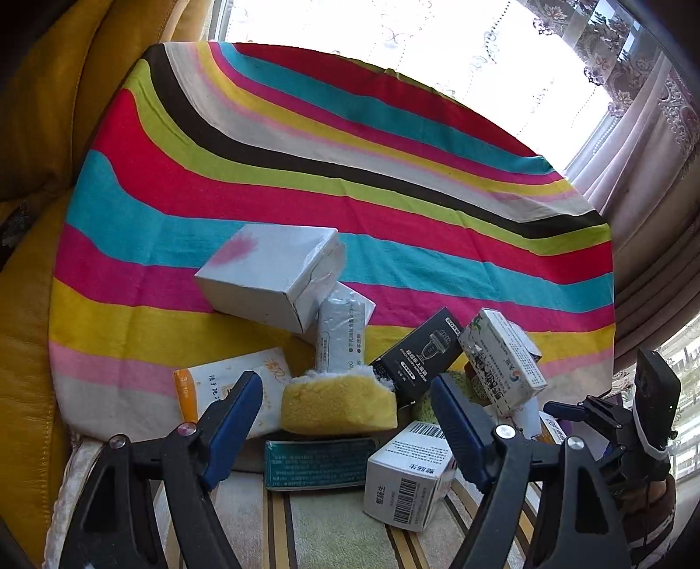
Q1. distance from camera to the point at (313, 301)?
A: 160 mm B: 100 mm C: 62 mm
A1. A

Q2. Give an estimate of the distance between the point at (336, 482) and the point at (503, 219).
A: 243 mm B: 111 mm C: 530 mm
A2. C

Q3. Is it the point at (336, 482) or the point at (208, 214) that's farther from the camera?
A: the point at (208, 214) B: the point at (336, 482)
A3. A

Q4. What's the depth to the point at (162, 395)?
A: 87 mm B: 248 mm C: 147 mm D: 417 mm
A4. C

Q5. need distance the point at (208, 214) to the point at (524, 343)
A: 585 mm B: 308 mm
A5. B

